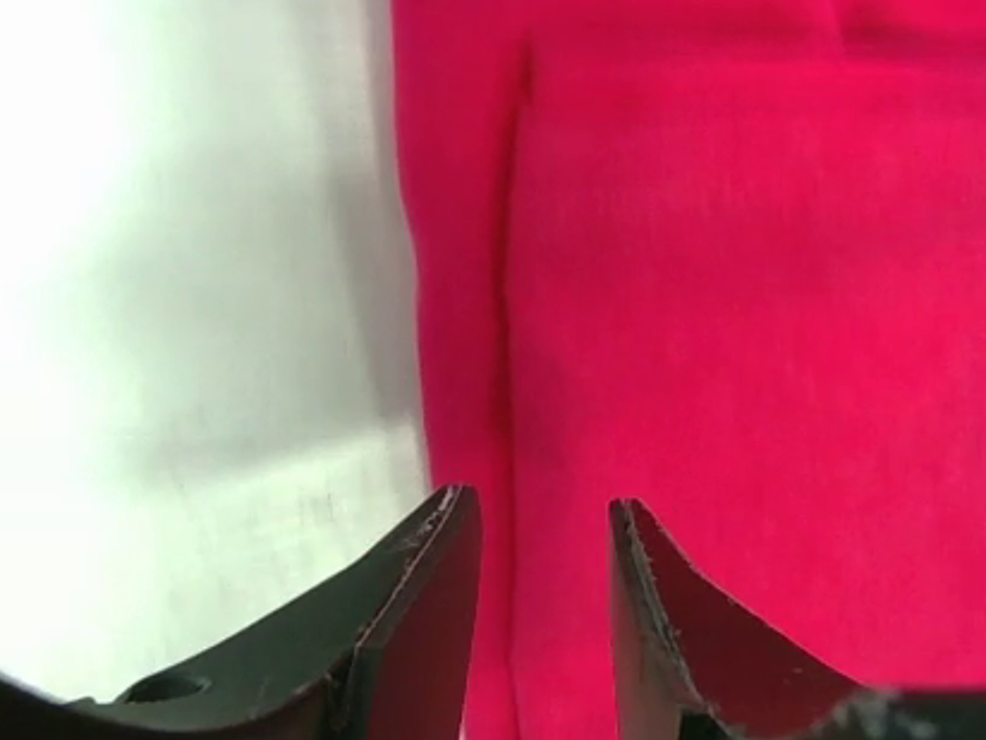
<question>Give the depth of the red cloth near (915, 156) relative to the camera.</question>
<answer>The distance from the camera to the red cloth near (915, 156) comes out to 7.7 inches.</answer>
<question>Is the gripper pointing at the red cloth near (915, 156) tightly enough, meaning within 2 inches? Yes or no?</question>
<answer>no</answer>
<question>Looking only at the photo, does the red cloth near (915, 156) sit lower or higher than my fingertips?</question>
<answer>The red cloth near (915, 156) is higher in the photo.</answer>
